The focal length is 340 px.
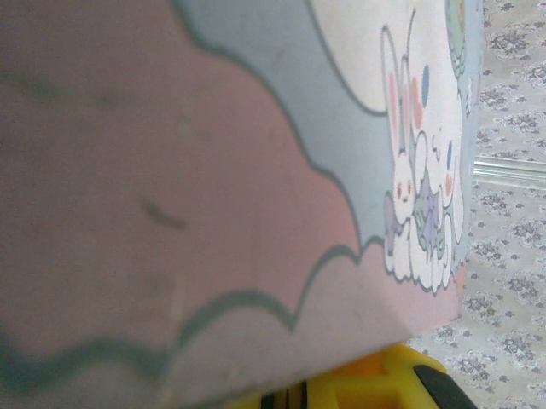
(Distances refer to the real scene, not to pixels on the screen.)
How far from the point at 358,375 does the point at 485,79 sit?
0.661 metres

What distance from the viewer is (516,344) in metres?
0.605

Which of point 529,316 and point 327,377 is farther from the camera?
point 529,316

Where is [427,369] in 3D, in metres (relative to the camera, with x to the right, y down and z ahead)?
(0.028, 0.030, 0.061)

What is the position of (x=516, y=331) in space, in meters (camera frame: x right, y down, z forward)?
(0.444, 0.234, 0.613)

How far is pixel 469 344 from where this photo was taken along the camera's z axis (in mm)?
625

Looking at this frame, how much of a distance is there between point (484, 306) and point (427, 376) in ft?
2.351

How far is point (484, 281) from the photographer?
2.177ft

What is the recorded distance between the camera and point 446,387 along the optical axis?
0.056m

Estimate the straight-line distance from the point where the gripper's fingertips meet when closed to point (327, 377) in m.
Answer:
0.036

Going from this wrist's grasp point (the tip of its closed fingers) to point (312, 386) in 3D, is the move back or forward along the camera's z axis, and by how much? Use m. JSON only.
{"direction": "back", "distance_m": 0.037}

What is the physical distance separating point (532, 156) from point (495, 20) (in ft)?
1.126

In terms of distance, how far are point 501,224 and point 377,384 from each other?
785mm

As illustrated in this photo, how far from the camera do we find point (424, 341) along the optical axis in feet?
2.126

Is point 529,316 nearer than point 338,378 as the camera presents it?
No

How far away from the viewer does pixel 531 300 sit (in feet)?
2.056

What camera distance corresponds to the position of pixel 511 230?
0.686 m

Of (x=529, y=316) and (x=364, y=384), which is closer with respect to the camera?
(x=364, y=384)

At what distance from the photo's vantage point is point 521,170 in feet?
2.334

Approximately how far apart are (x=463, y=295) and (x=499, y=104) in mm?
371

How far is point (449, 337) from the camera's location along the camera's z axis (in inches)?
25.16

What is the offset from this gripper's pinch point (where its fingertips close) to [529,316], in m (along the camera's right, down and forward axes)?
(0.469, 0.173, 0.524)

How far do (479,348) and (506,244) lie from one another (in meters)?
0.216

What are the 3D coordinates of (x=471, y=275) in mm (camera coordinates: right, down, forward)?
(395, 144, 675)
